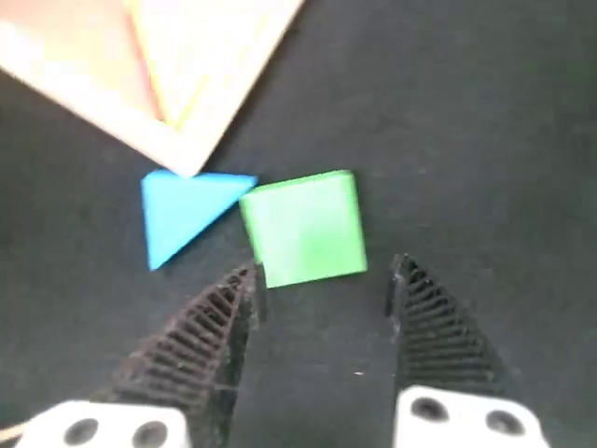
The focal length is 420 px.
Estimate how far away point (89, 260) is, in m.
0.149
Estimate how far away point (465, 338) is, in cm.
9.5
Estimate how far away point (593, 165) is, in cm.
14.6
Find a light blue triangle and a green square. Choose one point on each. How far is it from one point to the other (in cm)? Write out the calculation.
Light blue triangle: at (182, 213), depth: about 13.7 cm
Green square: at (303, 227), depth: about 14.1 cm
Offset in the image plane: about 4.0 cm
Depth offset = 14.1 - 13.7 = 0.4 cm
Distance = sqrt(offset in the image plane^2 + depth offset^2) = sqrt(4.0^2 + 0.4^2) = 4.0 cm
